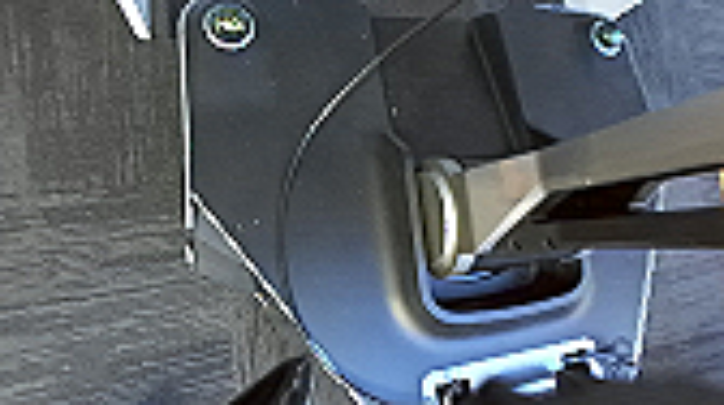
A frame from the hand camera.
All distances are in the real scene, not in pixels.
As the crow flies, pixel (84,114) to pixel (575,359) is 81 cm.
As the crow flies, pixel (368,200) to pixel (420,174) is 7 cm.
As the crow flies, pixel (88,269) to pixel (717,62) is 155 cm.
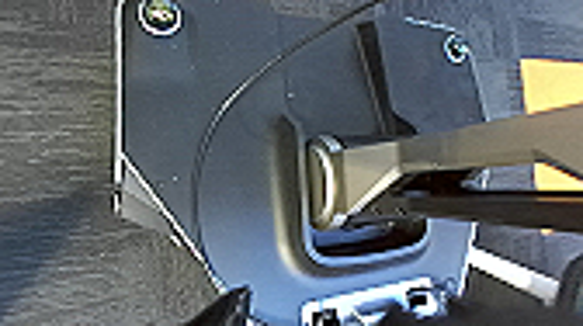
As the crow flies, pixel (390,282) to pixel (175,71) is 43 cm.
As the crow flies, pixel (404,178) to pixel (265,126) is 22 cm.
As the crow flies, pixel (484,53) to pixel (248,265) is 110 cm.
